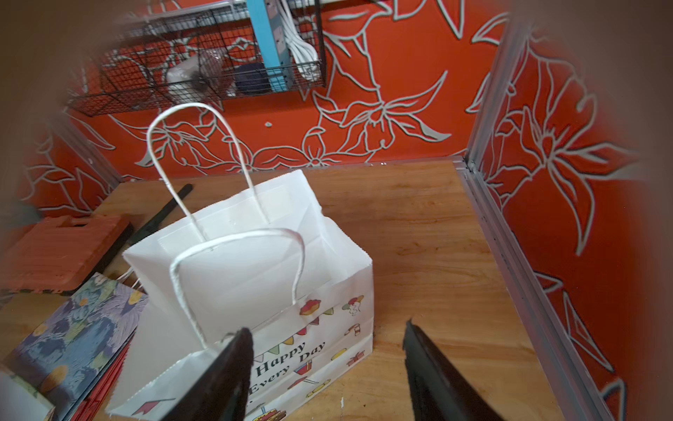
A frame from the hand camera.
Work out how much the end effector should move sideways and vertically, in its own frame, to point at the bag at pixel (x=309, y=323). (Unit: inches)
left by 0.8 / down by 4.3
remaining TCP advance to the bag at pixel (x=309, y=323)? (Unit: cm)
9.4
